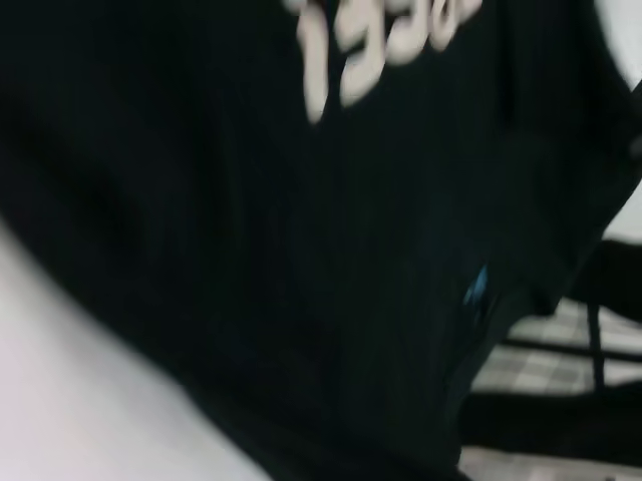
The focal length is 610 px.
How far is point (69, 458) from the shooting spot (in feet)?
0.508

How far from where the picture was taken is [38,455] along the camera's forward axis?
5.84 inches

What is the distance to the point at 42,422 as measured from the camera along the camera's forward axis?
15.0 cm
